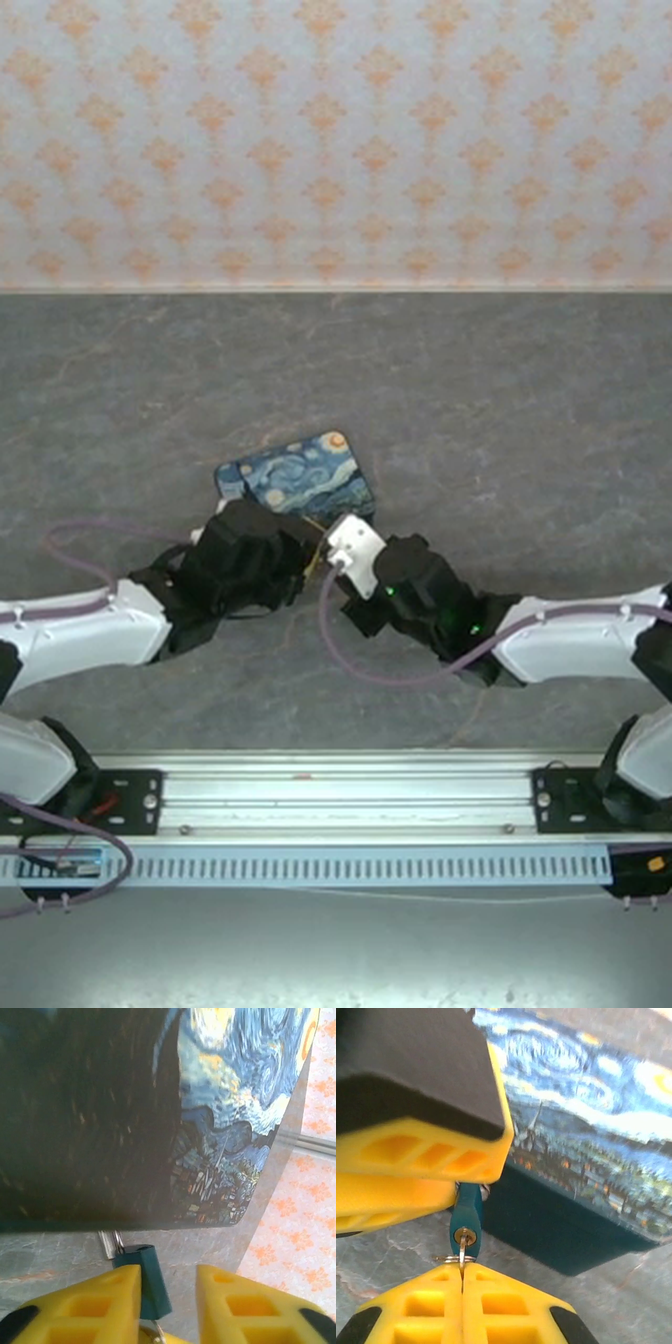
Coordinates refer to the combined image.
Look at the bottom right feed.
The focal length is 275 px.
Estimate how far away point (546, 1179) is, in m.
0.11
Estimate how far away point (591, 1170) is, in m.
0.12
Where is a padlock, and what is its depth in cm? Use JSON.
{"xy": [467, 1212], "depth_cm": 10.5}
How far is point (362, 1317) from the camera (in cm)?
6.1
